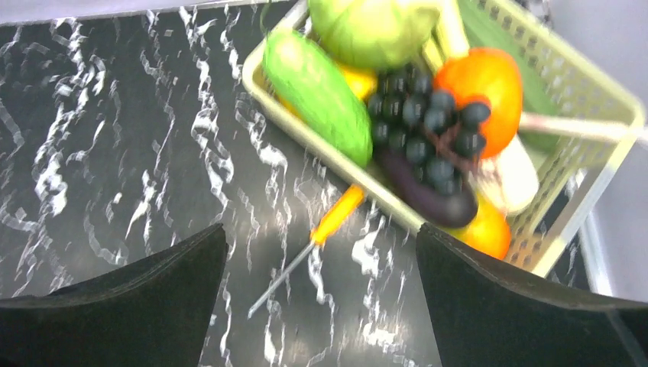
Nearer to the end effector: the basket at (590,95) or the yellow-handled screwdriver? the yellow-handled screwdriver
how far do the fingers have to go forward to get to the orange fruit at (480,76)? approx. 11.9 centimeters
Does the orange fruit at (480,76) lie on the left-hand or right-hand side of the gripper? right
